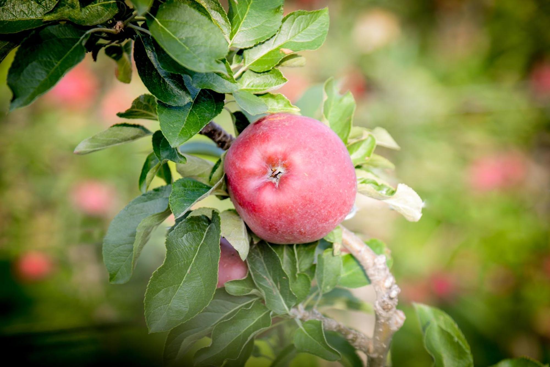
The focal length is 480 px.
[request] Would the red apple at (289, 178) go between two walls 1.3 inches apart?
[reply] no
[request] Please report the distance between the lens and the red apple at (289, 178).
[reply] 10.5 inches
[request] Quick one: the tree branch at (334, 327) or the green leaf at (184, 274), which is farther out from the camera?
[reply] the tree branch
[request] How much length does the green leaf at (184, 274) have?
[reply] 2.8 inches
